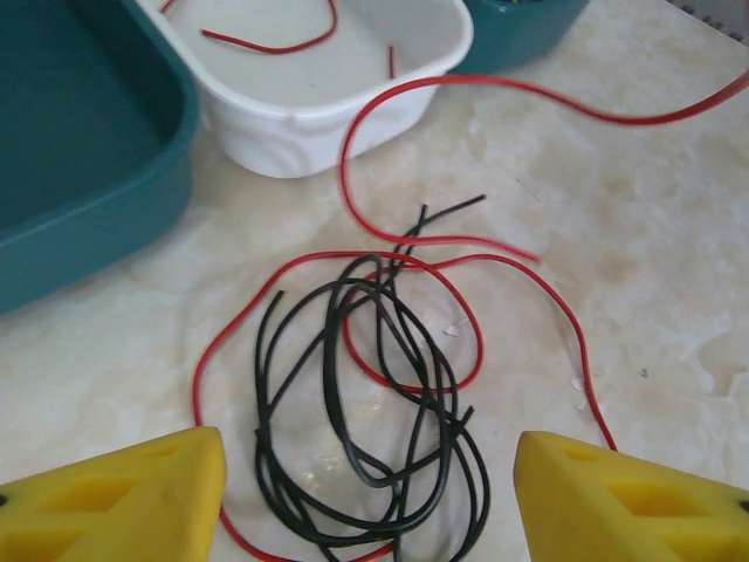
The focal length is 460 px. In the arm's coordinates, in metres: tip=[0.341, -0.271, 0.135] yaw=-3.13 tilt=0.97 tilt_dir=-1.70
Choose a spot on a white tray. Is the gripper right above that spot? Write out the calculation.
White tray: pixel (279, 111)
Where the gripper would land: (316, 495)
Gap right in the picture ≈ -0.031 m
Gap up in the picture ≈ 0.148 m
Picture right, in the arm's axes = (cos(yaw), sin(yaw)) = (cos(-3.13), sin(-3.13)) = (-1.000, -0.012)
Picture up, in the arm's axes = (-sin(yaw), cos(yaw)) = (0.012, -1.000)
Move = gap right * picture right + gap up * picture up = -0.031 * (-1.000, -0.012) + 0.148 * (0.012, -1.000) = (0.033, -0.148) m
Goal = tip + move = (0.341, -0.271) + (0.033, -0.148) = (0.374, -0.419) m
Length of the move = sqrt(0.033^2 + (-0.148)^2) = 0.152 m
Lined up (within 0.02 m)? 0.152 >= 0.02, so no
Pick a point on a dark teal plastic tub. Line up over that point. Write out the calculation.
Dark teal plastic tub: pixel (100, 98)
Where the gripper would land: (316, 495)
Gap right in the picture ≈ -0.137 m
Gap up in the picture ≈ 0.205 m
Picture right, in the arm's axes = (cos(yaw), sin(yaw)) = (cos(-3.13), sin(-3.13)) = (-1.000, -0.012)
Picture up, in the arm's axes = (-sin(yaw), cos(yaw)) = (0.012, -1.000)
Move = gap right * picture right + gap up * picture up = -0.137 * (-1.000, -0.012) + 0.205 * (0.012, -1.000) = (0.139, -0.203) m
Goal = tip + move = (0.341, -0.271) + (0.139, -0.203) = (0.480, -0.474) m
Length of the move = sqrt(0.139^2 + (-0.203)^2) = 0.246 m
Lined up before the move (within 0.02 m)? 0.246 >= 0.02, so no
